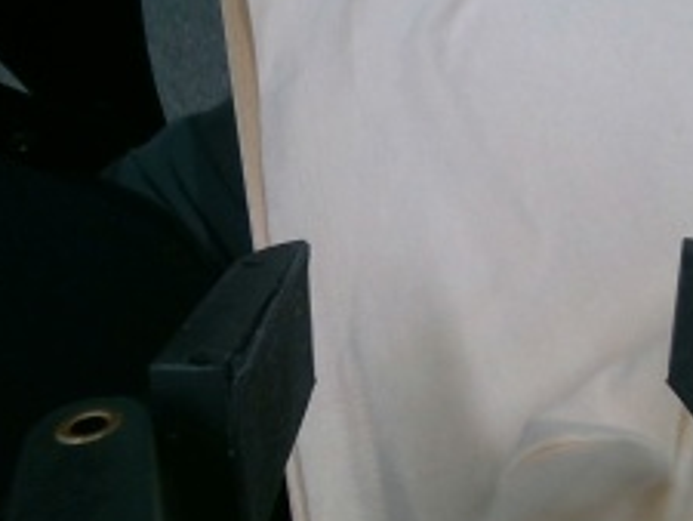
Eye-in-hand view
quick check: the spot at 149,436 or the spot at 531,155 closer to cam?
The spot at 149,436
